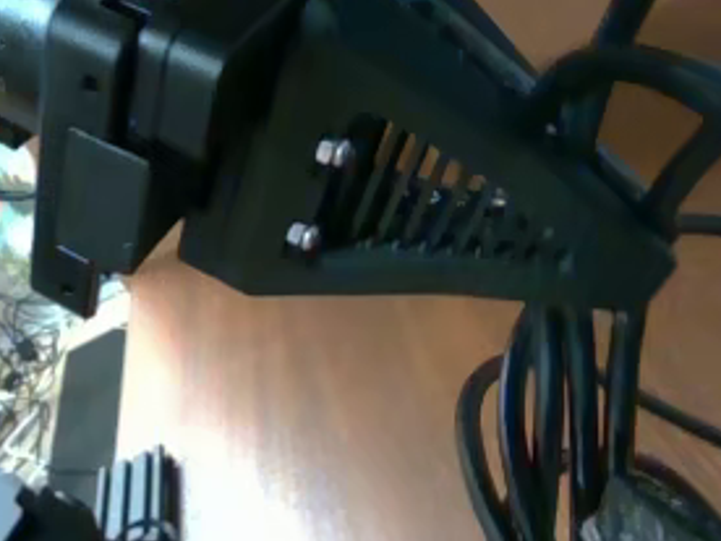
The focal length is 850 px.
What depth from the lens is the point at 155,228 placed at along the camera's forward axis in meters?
0.148

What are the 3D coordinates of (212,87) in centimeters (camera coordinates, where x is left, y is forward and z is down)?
(2.2, 12.2, -2.7)

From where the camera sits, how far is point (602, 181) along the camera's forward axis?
0.159m

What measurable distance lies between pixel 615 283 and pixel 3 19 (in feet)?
0.404

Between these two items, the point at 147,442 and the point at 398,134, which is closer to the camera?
the point at 398,134

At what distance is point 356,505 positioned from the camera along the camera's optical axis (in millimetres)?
592

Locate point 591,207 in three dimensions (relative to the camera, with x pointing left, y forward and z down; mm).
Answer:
(-39, 158, -11)

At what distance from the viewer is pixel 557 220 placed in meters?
0.160

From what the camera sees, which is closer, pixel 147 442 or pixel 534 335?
pixel 534 335

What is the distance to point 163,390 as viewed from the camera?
791 mm

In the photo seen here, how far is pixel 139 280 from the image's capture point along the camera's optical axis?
98.5 centimetres

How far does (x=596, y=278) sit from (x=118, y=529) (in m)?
0.552

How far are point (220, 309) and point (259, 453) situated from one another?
22.2cm

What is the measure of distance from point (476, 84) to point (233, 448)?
577mm

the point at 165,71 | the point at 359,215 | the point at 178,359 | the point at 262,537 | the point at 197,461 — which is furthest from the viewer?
the point at 178,359

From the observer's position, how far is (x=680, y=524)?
0.090 meters

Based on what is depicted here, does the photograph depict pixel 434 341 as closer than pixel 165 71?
No

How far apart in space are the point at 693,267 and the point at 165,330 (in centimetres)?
48.4

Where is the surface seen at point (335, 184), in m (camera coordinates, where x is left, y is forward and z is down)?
(0.005, 0.163, -0.016)

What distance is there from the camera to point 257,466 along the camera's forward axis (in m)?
0.659

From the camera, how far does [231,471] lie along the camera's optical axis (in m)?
0.668

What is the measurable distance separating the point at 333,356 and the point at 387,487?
6.19 inches

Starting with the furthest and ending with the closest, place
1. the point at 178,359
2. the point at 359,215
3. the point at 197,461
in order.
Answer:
the point at 178,359 > the point at 197,461 > the point at 359,215
